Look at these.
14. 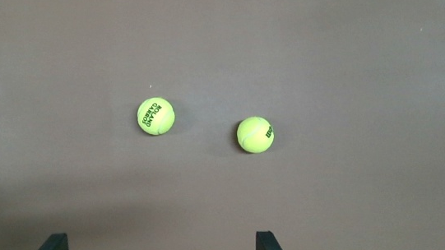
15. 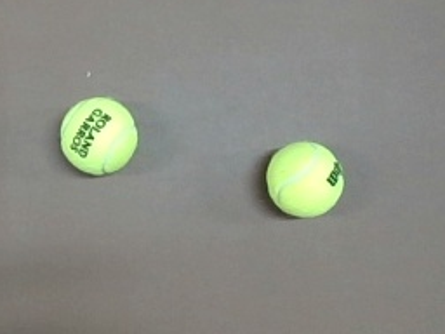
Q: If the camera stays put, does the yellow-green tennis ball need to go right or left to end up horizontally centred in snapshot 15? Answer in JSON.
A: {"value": "right"}
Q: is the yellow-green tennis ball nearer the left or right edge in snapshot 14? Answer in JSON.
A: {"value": "left"}
